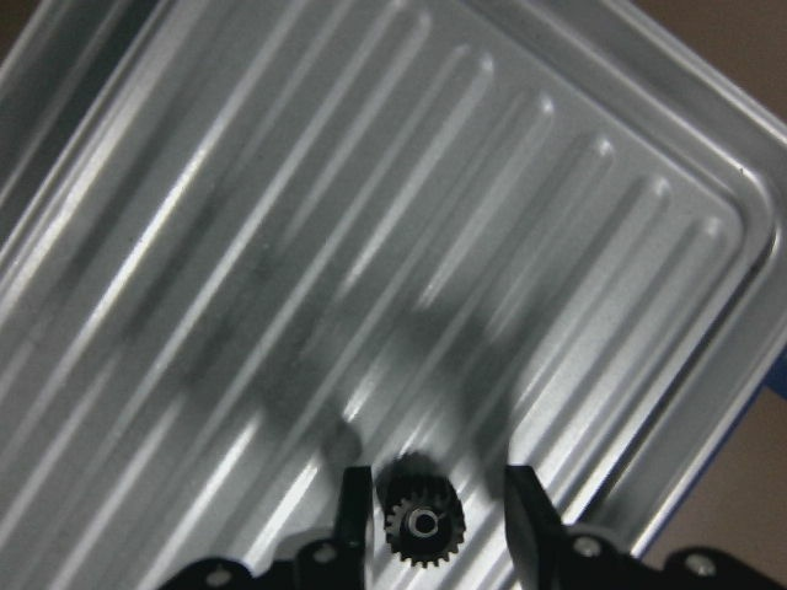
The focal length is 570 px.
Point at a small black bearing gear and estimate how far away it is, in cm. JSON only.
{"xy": [424, 516], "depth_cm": 15.0}
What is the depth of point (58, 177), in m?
0.14
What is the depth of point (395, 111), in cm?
15.0
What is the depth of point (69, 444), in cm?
15.2
